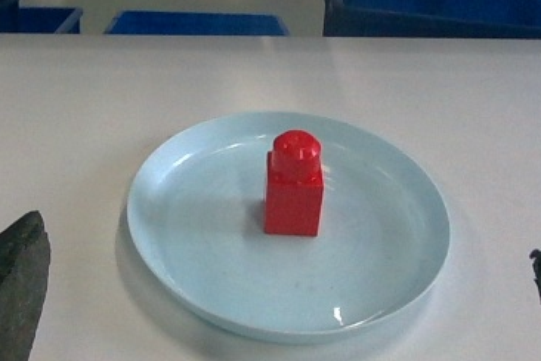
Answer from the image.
> Determine how far the end effector tips are from the blue plate at [203, 238]. Answer in a sentence.
The gap between the jaw tips and the blue plate at [203, 238] is about 24.3 centimetres.
> Determine how far the end effector tips are from the red block at [293, 185]. Answer in a sentence.
The gap between the jaw tips and the red block at [293, 185] is about 22.0 centimetres.
